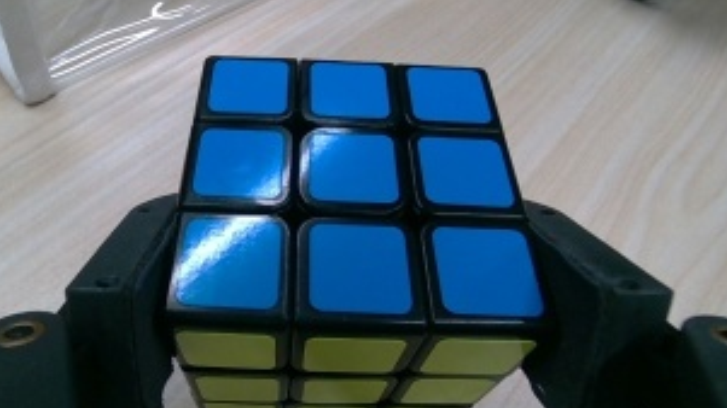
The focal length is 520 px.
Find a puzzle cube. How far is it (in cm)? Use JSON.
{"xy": [356, 310], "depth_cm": 6.7}
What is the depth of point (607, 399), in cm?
6.5
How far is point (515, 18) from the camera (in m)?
0.216
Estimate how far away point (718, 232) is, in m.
0.160
